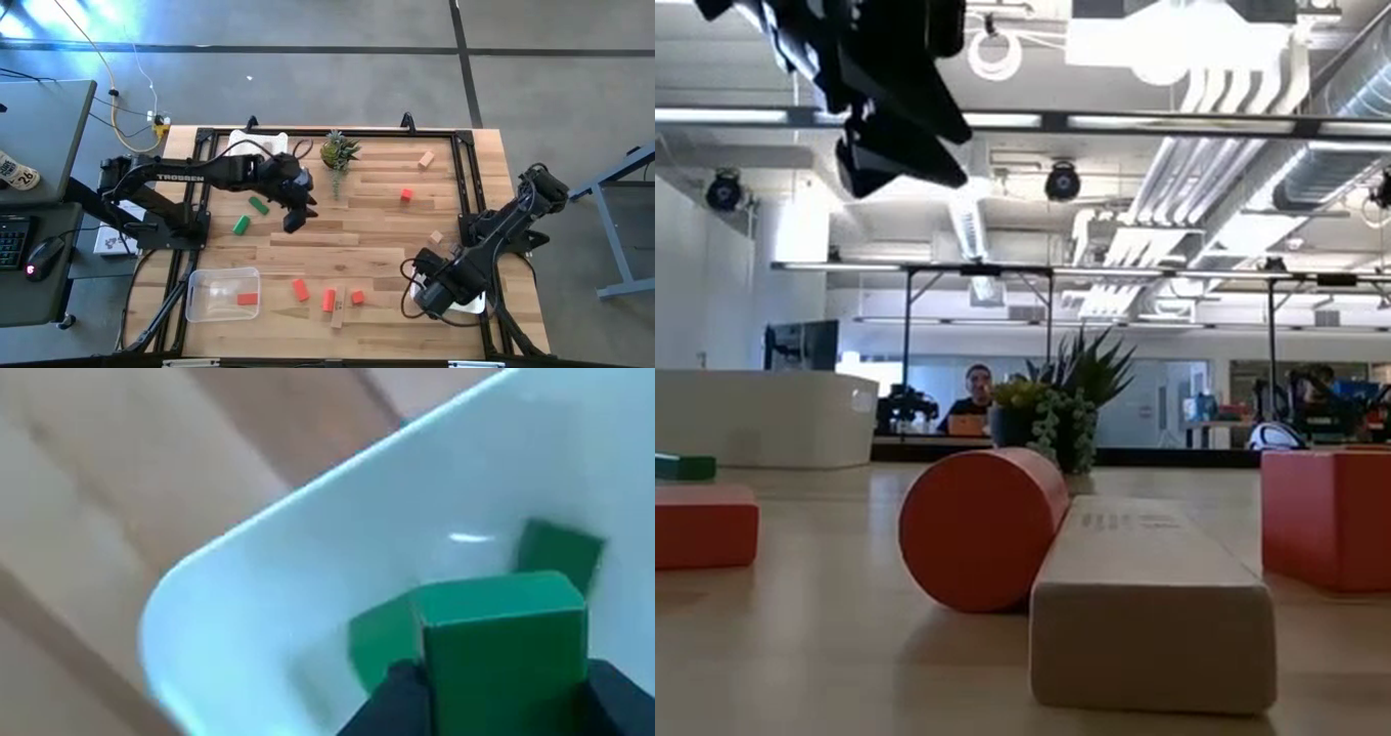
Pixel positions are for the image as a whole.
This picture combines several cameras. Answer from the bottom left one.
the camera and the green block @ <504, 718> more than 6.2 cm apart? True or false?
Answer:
True.
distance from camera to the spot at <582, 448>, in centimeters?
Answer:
~21.9 cm.
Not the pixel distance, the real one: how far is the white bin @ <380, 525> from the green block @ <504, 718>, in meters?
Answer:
~0.140 m.
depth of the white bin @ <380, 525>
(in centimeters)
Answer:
~22.8 cm.
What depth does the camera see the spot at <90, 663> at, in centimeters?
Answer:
~24.9 cm.
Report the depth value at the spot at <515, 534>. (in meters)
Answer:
~0.226 m.
